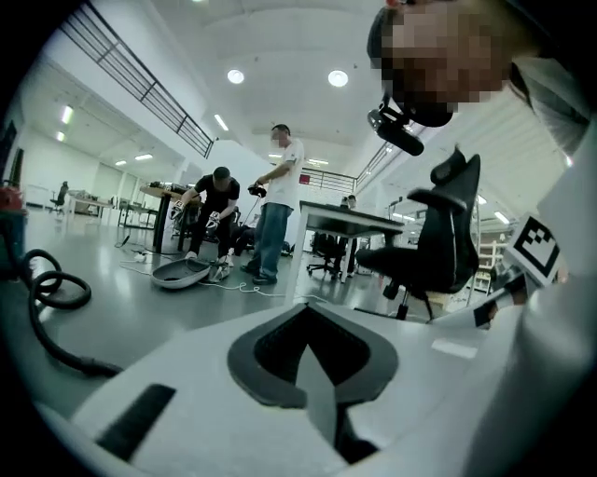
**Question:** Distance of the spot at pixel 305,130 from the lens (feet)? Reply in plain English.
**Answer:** The depth is 19 feet.

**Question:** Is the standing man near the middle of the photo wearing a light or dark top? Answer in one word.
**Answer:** Light

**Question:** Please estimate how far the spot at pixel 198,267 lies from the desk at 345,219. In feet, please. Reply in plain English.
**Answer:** Looks like 4 feet.

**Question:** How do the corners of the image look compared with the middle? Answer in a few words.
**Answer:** Much darker, nearly black

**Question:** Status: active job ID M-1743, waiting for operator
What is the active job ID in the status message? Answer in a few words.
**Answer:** M-1743

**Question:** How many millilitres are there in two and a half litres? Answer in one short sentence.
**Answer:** There are 2,500 millilitres in two and a half litres.

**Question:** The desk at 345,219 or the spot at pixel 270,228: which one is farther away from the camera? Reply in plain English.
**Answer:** The spot at pixel 270,228 is further.

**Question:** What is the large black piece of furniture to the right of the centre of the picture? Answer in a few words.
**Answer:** An office chair

